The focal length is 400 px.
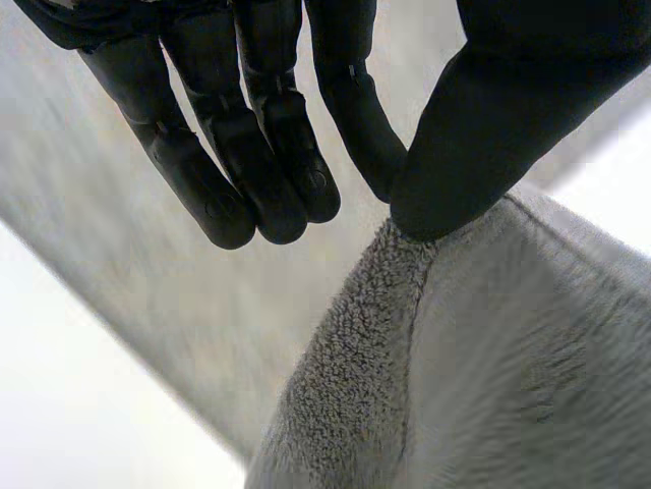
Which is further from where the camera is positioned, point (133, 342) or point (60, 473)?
point (133, 342)

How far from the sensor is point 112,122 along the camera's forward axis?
45.9 centimetres

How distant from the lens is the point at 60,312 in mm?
433

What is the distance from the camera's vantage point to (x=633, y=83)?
22.48 inches

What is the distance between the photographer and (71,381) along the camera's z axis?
383mm

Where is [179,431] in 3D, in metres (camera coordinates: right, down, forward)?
(-0.170, 0.212, 0.459)

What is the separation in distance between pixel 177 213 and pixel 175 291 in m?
0.10

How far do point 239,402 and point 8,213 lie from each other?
0.36 metres

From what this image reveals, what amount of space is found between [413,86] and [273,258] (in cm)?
28.8

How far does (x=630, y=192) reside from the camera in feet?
1.45

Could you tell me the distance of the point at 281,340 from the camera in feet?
1.72

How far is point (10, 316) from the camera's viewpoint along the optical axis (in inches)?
14.80

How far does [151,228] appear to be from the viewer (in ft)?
1.58

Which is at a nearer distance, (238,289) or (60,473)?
(60,473)

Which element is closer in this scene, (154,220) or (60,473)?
(60,473)

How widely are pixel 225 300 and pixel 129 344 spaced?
12.9 cm

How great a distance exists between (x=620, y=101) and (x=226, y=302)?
0.62 metres

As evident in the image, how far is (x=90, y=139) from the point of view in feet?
1.50

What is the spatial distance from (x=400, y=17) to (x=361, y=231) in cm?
27.6

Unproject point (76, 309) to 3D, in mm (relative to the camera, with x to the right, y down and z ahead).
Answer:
(-289, 71, 458)

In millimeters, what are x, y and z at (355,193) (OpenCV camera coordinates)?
(37, -71, 517)
